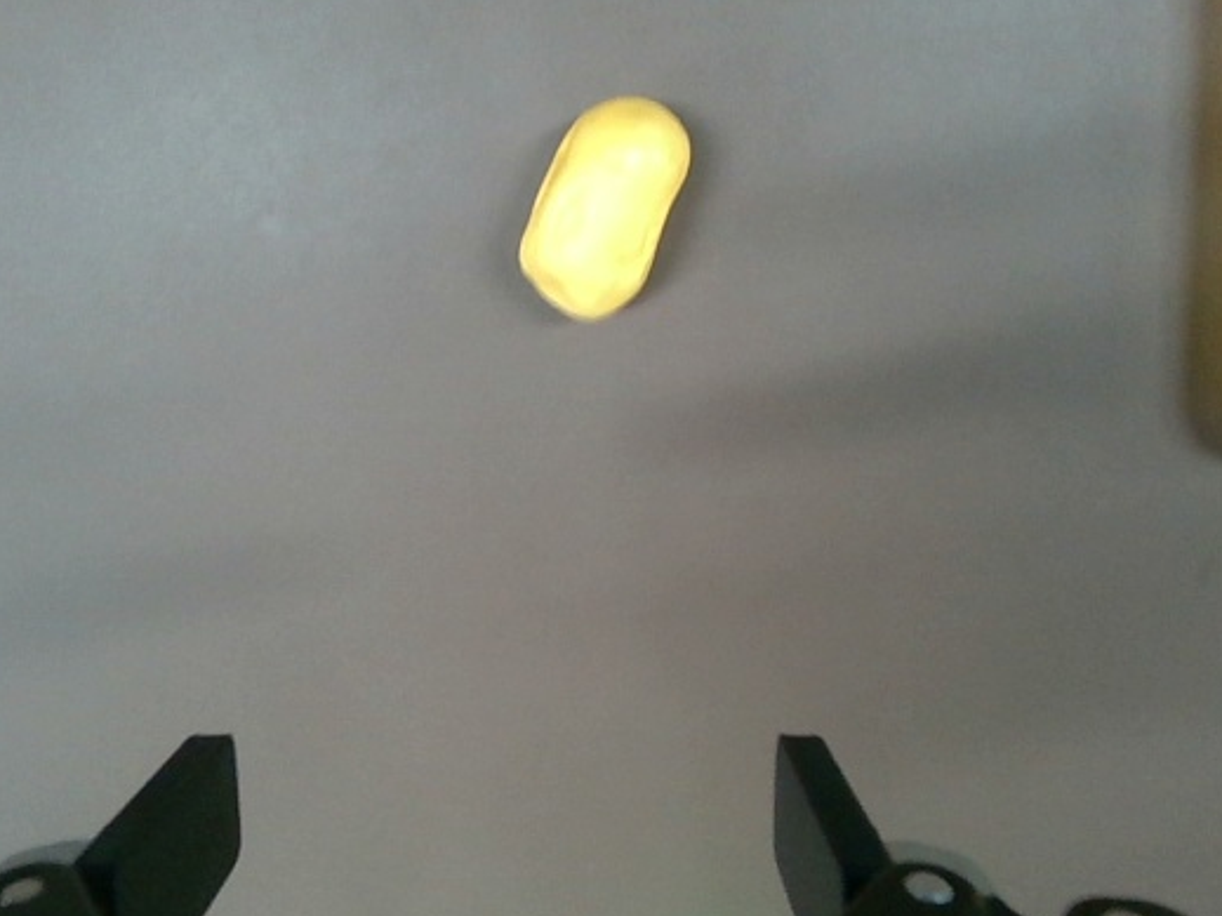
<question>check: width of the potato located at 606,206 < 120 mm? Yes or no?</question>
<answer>Yes.</answer>
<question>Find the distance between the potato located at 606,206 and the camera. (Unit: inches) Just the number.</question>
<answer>15</answer>
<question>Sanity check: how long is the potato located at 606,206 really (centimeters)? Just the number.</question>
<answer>10</answer>
